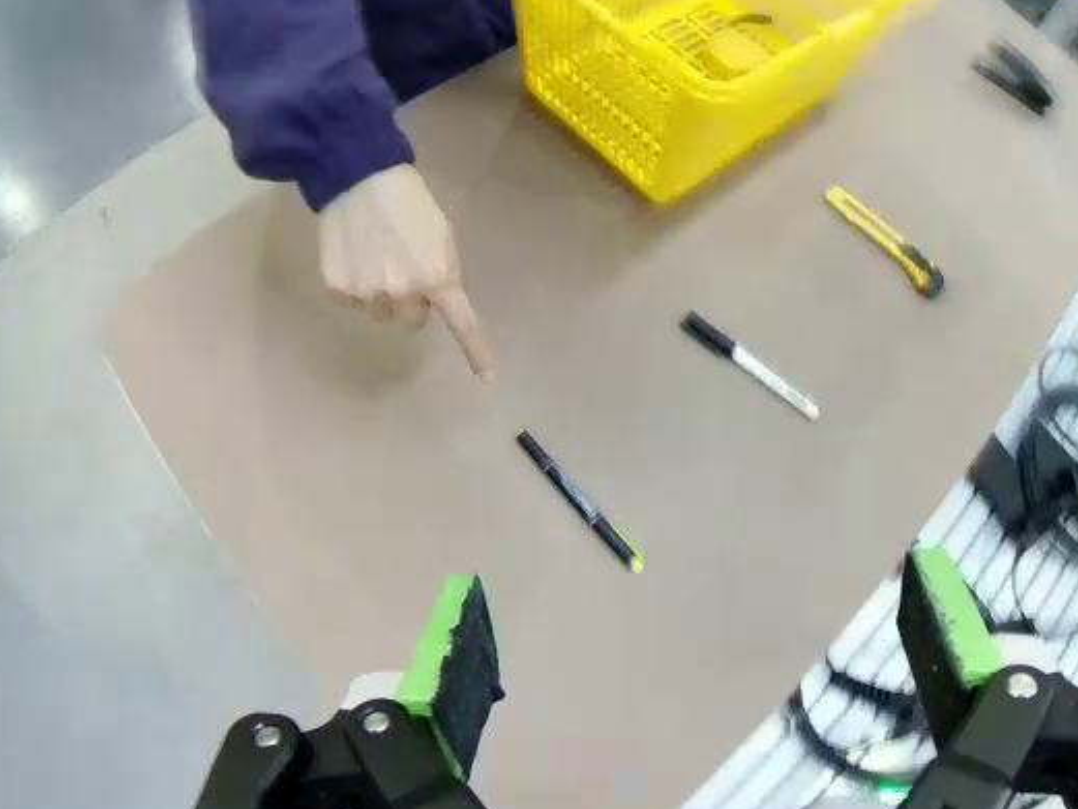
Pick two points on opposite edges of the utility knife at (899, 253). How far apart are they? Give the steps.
Real span ≈ 14.5 cm
Opposite edges: (832, 187), (941, 293)
Span in pixels = sqrt((941 - 832)^2 + (293 - 187)^2) = 152 px
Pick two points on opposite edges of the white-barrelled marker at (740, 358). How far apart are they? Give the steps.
Real span ≈ 13.6 cm
Opposite edges: (683, 317), (819, 415)
Span in pixels = sqrt((819 - 683)^2 + (415 - 317)^2) = 168 px
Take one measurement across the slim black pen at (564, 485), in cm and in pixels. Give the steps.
Real span ≈ 13.2 cm
Opposite edges: (517, 433), (640, 568)
Span in pixels = sqrt((640 - 517)^2 + (568 - 433)^2) = 183 px
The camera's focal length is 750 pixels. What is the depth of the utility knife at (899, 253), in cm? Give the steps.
Depth = focal length * real span / span in pixels = 750 * 14.5 / 152 = 71.5 cm
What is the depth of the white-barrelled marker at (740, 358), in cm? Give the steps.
Depth = focal length * real span / span in pixels = 750 * 13.6 / 168 = 60.7 cm
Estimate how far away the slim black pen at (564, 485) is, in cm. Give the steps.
Depth = focal length * real span / span in pixels = 750 * 13.2 / 183 = 54.1 cm
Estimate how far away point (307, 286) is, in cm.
56.3
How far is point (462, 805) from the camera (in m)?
0.082
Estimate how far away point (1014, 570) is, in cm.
72.8
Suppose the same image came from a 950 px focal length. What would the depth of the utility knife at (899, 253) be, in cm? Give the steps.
Depth = focal length * real span / span in pixels = 950 * 14.5 / 152 = 90.6 cm
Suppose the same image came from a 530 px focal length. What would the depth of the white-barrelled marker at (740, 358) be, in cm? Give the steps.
Depth = focal length * real span / span in pixels = 530 * 13.6 / 168 = 42.9 cm
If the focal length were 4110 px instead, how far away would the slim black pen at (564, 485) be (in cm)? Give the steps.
Depth = focal length * real span / span in pixels = 4110 * 13.2 / 183 = 296.5 cm
